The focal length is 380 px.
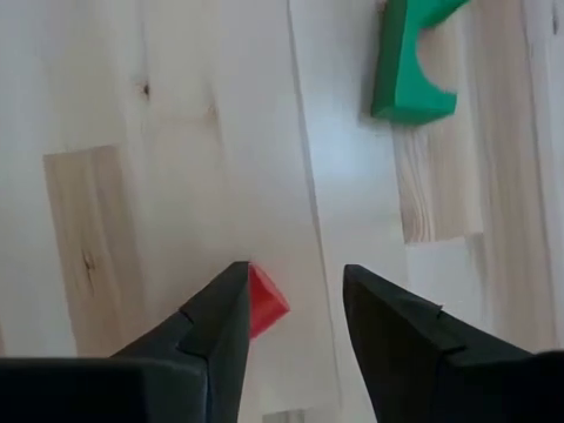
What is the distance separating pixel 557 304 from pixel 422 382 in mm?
198

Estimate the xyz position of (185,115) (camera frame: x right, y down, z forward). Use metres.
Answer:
(-0.049, -0.048, 0.189)

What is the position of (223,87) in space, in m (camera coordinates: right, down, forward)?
(-0.029, -0.062, 0.190)

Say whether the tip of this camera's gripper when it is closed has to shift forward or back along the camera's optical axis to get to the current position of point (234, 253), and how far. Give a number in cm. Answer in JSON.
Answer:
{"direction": "forward", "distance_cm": 8.5}

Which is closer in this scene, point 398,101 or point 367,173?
point 398,101

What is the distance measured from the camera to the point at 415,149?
7.89 inches

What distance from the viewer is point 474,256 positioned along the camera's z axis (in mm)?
207

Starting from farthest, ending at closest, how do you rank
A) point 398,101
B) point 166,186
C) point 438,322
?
point 166,186 > point 398,101 > point 438,322

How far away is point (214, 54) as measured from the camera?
188mm

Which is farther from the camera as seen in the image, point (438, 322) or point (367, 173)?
point (367, 173)

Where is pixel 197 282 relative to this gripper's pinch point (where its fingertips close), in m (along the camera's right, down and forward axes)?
(-0.049, 0.018, 0.084)

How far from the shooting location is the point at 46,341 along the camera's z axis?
0.19 meters

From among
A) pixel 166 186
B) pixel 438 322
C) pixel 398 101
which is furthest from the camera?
pixel 166 186

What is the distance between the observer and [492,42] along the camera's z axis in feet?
0.66

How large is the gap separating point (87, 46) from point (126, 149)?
54 millimetres

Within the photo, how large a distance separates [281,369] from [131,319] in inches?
3.25

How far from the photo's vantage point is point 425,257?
0.20 metres

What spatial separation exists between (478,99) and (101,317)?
0.23 metres

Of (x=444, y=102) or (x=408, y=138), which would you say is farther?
(x=408, y=138)

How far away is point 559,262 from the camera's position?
0.21m

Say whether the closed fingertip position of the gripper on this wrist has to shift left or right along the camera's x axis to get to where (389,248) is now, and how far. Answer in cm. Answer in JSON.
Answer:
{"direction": "right", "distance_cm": 5.0}

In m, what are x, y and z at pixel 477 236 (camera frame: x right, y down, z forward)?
(0.104, 0.013, 0.206)

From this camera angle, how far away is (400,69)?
0.553ft

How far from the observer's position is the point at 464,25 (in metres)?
0.20

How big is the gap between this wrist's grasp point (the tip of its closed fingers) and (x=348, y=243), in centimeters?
9.5

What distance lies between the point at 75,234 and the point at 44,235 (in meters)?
0.02

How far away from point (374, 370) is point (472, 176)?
15.4 centimetres
